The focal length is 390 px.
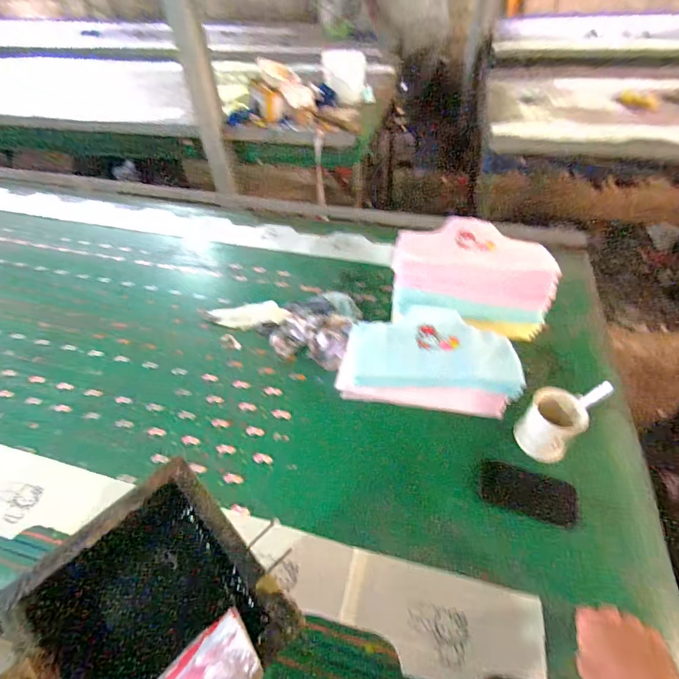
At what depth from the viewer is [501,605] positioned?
0.56 metres

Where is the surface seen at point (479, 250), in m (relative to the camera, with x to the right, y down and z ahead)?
(0.314, -0.200, 0.883)

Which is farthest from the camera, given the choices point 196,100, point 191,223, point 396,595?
point 196,100

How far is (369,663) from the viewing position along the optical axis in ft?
1.80

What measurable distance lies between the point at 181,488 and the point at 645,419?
6.948 ft

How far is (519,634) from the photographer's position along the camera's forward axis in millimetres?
545

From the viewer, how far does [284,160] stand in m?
1.97

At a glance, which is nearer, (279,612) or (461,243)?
(279,612)

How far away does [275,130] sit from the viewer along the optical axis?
1858 mm

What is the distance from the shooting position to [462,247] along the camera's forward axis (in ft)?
2.91

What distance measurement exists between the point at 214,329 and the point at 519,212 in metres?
1.81

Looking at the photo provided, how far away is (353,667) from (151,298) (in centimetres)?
99.2

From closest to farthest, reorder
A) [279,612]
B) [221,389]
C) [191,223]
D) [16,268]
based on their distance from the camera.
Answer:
[279,612] → [221,389] → [16,268] → [191,223]

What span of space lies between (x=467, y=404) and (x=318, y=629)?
18.41 inches

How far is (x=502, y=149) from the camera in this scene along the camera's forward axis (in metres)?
1.98

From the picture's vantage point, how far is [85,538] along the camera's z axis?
457 mm

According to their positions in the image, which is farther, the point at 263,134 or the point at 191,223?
the point at 263,134

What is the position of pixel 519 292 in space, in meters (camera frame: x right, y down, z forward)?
(0.397, -0.103, 0.864)

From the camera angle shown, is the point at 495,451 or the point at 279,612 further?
the point at 495,451

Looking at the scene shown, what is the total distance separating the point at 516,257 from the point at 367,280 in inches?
15.26

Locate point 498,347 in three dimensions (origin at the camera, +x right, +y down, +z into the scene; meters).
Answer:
(0.319, 0.016, 0.787)

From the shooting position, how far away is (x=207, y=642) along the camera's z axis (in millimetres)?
410

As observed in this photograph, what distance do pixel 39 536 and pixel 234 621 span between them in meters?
0.49
